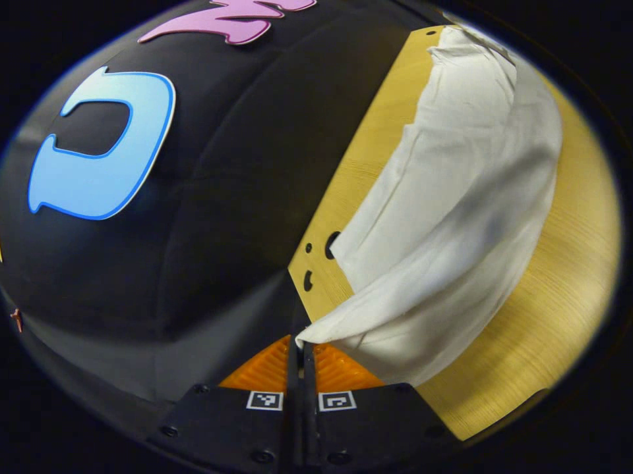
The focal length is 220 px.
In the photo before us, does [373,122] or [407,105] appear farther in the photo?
[373,122]

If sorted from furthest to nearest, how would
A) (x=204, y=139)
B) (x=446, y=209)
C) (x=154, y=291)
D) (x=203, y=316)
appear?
(x=203, y=316) → (x=154, y=291) → (x=204, y=139) → (x=446, y=209)

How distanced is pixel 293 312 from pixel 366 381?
1.296ft

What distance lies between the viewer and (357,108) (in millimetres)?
350

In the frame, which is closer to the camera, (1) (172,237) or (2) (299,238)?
(1) (172,237)

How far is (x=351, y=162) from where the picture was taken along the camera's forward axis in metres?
0.374

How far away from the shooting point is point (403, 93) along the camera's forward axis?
0.278 meters

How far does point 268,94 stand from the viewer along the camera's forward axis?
262 millimetres

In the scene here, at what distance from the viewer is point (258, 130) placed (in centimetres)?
28.9

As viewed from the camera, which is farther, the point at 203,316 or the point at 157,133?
the point at 203,316

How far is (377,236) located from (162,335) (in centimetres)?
49.2

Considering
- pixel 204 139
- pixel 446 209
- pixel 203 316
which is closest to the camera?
pixel 446 209

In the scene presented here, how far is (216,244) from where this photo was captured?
0.350 m

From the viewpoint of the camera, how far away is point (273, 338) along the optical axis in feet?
1.357

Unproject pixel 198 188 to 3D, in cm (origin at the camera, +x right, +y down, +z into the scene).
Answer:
(-18.6, -8.8, 28.8)

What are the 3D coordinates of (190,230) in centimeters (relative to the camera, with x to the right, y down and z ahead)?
(-21.2, -1.4, 31.0)

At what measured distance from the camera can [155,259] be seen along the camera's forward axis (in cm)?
29.1

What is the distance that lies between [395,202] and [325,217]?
17.2 centimetres

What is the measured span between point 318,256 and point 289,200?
132 millimetres

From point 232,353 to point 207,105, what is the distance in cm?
53.8

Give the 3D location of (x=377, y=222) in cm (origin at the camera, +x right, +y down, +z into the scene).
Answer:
(8.1, -2.2, 27.1)

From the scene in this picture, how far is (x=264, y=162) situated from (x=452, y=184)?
0.926 feet

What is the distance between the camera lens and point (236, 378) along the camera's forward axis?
7.4cm
